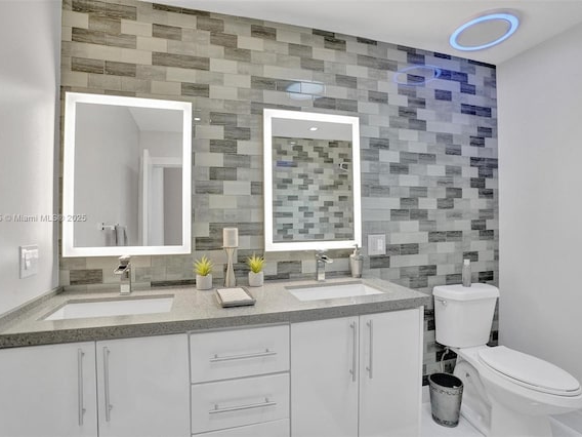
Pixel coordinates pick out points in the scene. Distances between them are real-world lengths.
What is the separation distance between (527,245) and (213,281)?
2.22 metres

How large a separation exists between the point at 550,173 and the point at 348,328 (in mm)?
1824

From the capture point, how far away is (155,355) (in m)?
1.14

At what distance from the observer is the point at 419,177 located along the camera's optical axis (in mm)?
2207

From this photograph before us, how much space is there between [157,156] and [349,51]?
56.4 inches

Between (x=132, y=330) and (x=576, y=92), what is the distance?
9.15 ft

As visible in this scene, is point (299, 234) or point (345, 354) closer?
point (345, 354)

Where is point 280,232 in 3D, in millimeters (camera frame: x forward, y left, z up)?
(1877, 69, -87)

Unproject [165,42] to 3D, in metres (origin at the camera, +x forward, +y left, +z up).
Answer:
(1.68, 0.71, 0.99)

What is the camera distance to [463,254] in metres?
2.33

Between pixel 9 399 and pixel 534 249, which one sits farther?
pixel 534 249

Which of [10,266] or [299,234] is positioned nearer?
[10,266]

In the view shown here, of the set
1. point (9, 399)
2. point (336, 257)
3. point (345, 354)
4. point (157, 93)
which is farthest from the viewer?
point (336, 257)

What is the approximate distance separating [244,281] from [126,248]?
679mm

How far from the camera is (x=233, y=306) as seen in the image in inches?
51.6

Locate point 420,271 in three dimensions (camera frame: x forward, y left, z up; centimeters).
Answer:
(220, -93, -38)

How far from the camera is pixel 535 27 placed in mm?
1950

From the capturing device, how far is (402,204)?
215 cm

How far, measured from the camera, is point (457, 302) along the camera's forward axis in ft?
6.72

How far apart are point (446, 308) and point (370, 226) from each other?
2.51ft

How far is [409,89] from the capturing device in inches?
85.8

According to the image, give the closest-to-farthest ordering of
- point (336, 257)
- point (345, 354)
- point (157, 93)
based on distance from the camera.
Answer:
point (345, 354)
point (157, 93)
point (336, 257)

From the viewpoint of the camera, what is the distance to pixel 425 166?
222cm
